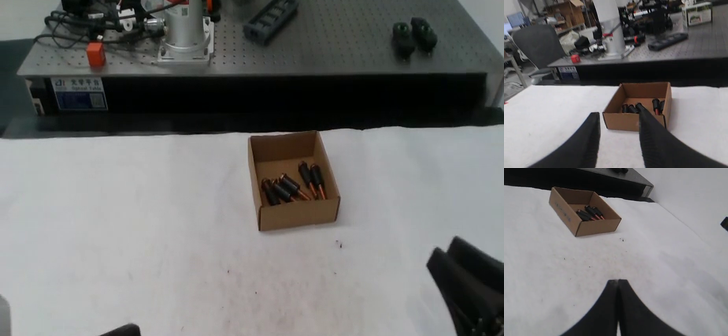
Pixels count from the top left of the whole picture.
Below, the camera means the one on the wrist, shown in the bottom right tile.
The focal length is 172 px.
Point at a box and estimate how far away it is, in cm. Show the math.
Position in the image: (597, 227)
Endpoints: (558, 187), (604, 233)
Size in the image = √((604 - 558)² + (233 - 187)²) = 65 px
Physical size ≈ 17.7 cm
Depth = focal length · physical size / size in the image = 172 · 17.7 / 65 = 46.8 cm
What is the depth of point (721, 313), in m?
0.457
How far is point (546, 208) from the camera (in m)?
0.483
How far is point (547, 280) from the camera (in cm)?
31.4
